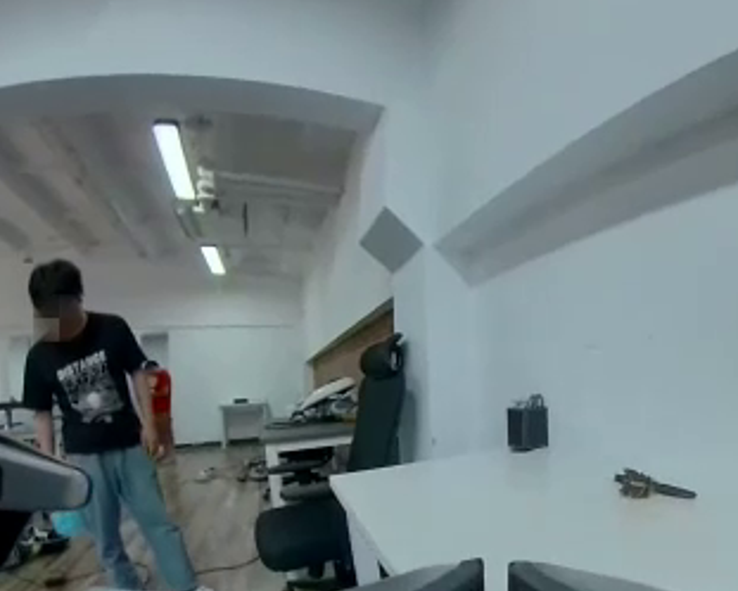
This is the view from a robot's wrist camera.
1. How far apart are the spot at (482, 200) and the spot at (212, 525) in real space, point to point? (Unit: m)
3.046 meters
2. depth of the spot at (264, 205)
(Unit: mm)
4888 millimeters
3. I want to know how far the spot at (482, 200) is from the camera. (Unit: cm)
110.8 centimeters
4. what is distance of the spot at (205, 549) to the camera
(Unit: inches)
84.1 inches
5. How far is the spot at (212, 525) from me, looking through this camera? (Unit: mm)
2583 millimeters
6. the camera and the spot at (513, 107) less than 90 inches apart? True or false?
True
